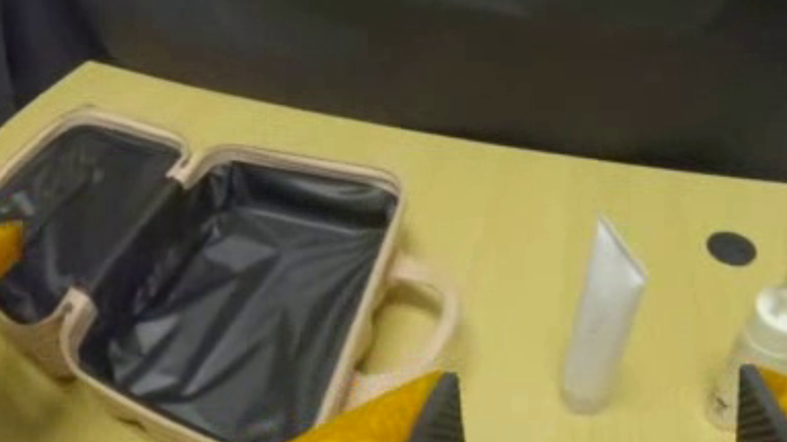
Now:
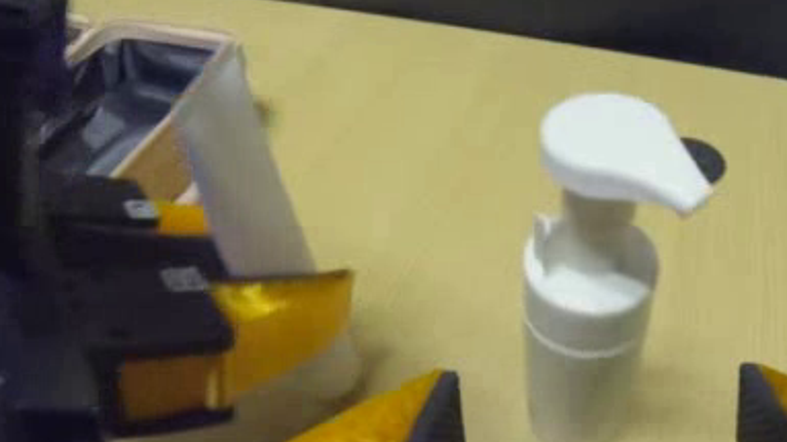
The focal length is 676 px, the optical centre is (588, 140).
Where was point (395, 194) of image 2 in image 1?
[547, 296]
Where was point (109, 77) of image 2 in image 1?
[219, 197]
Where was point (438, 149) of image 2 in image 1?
[561, 258]
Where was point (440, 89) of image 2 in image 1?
[537, 208]
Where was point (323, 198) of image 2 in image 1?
[492, 303]
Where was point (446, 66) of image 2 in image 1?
[532, 187]
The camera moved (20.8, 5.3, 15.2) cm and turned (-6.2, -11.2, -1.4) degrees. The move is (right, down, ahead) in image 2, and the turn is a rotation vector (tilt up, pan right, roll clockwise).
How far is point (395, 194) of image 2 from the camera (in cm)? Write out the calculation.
In image 1: (547, 296)
Lens distortion: too large to triangulate
Depth ≈ 44.6 cm
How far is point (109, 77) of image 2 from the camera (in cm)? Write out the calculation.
In image 1: (219, 197)
Lens distortion: too large to triangulate
Depth ≈ 48.7 cm
